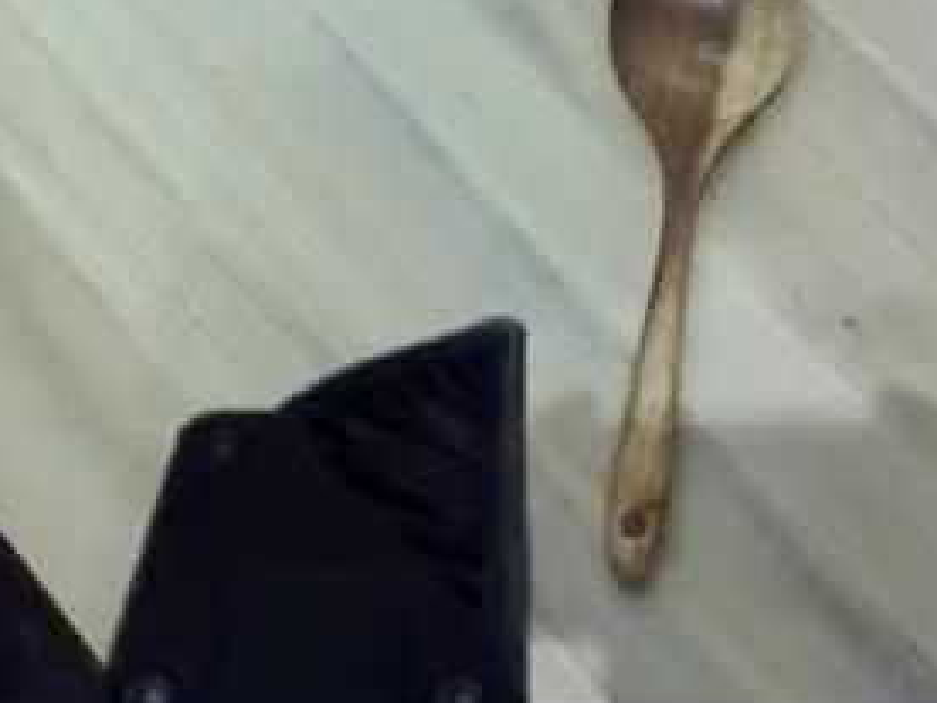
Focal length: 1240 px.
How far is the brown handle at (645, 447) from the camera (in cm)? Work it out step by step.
Physical size ≈ 13.7 cm
Opposite edges: (626, 583), (680, 200)
Size in pixels = √((680 − 626)² + (583 − 200)²) = 387 px
Distance from the camera = focal length × physical size / size in pixels = 1240 × 13.7 / 387 = 43.9 cm
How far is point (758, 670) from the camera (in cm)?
42.4
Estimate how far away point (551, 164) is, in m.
0.472
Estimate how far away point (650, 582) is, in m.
0.435
